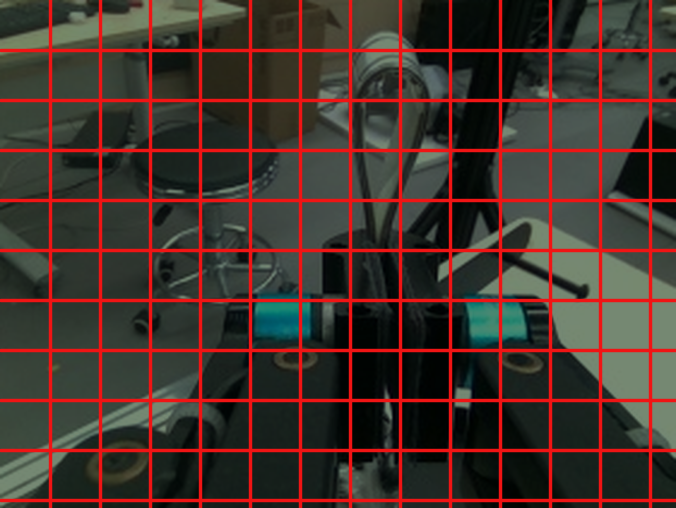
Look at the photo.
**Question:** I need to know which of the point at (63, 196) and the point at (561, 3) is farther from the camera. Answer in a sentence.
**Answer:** Of the pair the point at (63, 196) and the point at (561, 3), the one farther out is the point at (561, 3).

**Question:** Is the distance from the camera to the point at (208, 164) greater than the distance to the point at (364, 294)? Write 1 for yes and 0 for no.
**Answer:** 1

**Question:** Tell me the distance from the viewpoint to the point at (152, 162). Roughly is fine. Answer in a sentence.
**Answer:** From the lens, the point at (152, 162) is about 108 centimeters away.

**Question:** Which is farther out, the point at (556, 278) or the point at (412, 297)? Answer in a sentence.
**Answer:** As for the point at (556, 278) and the point at (412, 297), the farther away is the point at (556, 278).

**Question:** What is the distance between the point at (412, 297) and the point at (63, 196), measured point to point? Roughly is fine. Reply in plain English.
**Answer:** Straight-line distance, the point at (412, 297) to the point at (63, 196): 192 centimeters.

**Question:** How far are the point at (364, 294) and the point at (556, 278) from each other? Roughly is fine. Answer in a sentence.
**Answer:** A straight line from the point at (364, 294) to the point at (556, 278) would be 18 centimeters long.

